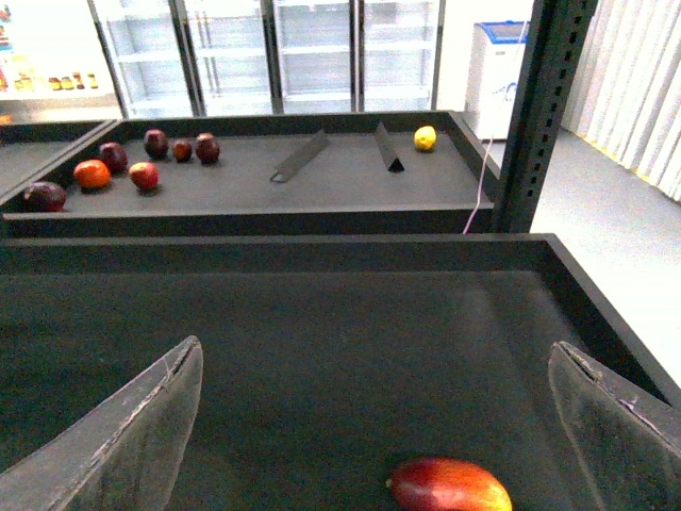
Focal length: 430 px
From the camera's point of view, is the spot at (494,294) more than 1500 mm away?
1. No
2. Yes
1. No

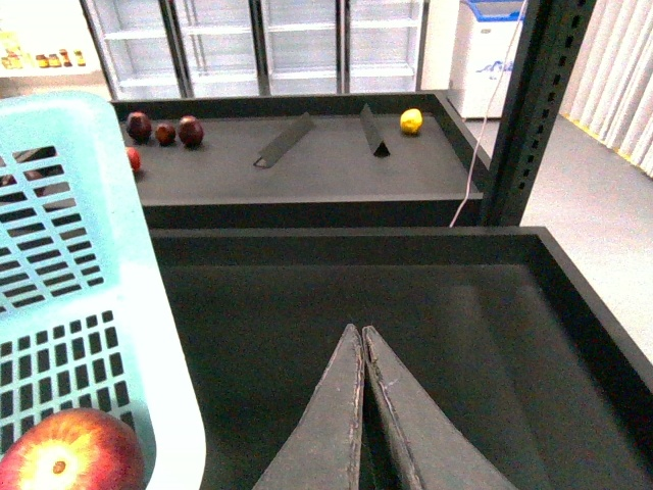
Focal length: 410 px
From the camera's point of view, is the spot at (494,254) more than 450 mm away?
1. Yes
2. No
1. Yes

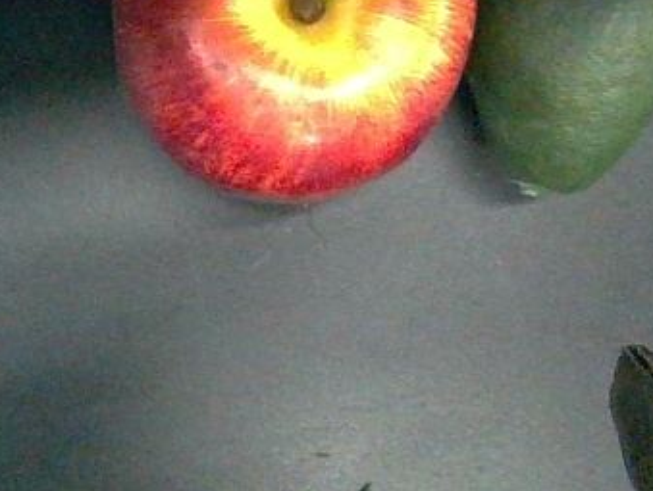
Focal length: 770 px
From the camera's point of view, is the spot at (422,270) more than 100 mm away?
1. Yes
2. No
1. Yes

